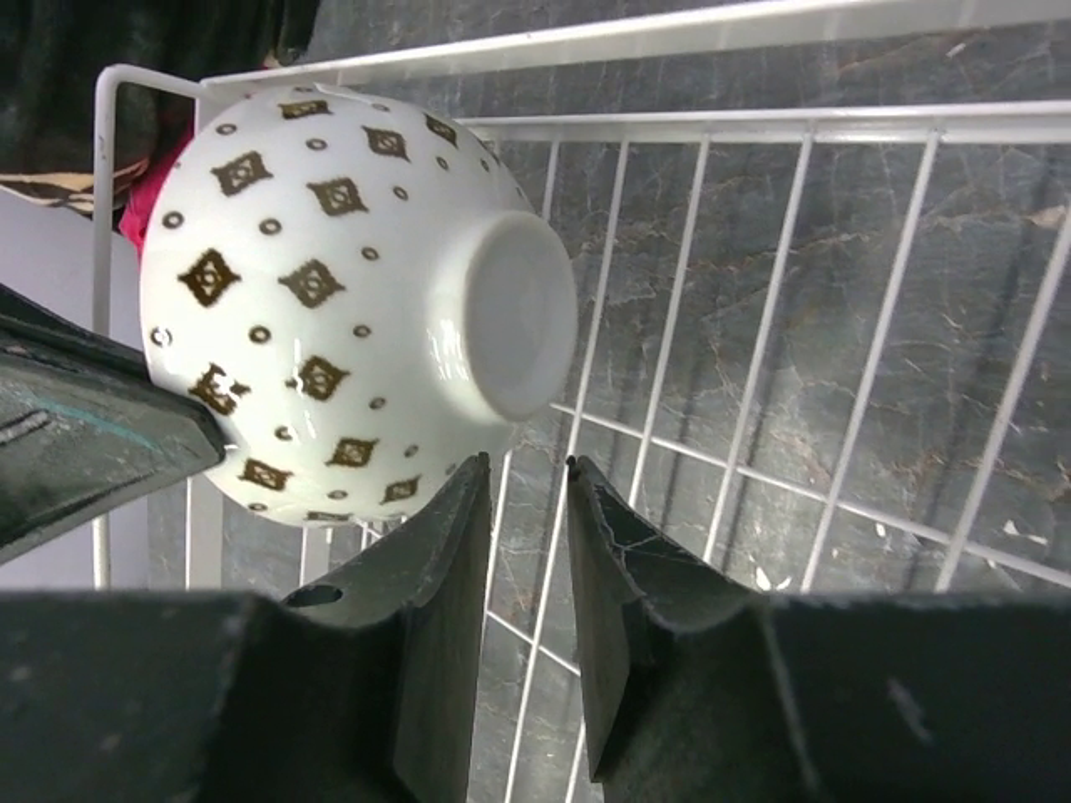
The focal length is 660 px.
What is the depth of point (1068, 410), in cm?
15.8
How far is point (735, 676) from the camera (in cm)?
3.8
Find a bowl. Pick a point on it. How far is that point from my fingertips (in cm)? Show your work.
Where the fingertips would meet: pixel (527, 477), depth ≈ 14.9 cm
Bowl: pixel (358, 291), depth ≈ 12.5 cm
Forward = object depth - fingertip depth = 12.5 - 14.9 = -2.4 cm
Right of the fingertips ≈ -3.2 cm
Down from the fingertips ≈ -3.8 cm
Straight-line distance = √(forward² + right² + down²) = √((-2.4)² + (-3.2)² + (-3.8)²) = 5.5 cm
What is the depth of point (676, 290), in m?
0.226
